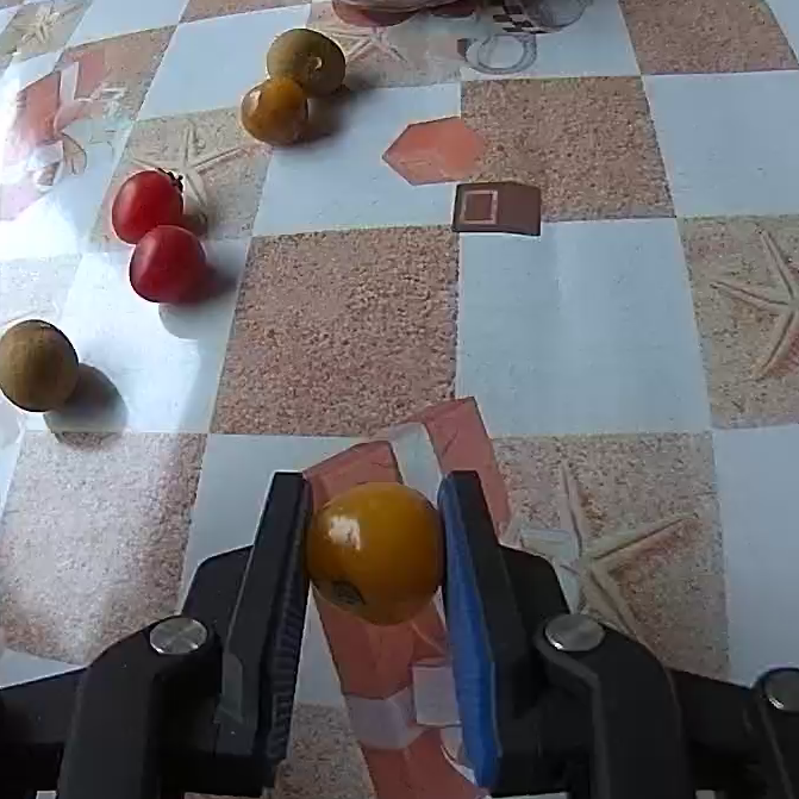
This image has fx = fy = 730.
The breadth of the red fruit at column 166, row 266 is about 2.2 cm.
As the crow flies, the red fruit at column 166, row 266 to the brown fruit at column 272, row 104 is 6.7 cm.
The photo places the brown fruit at column 272, row 104 at a depth of 23.2 cm.
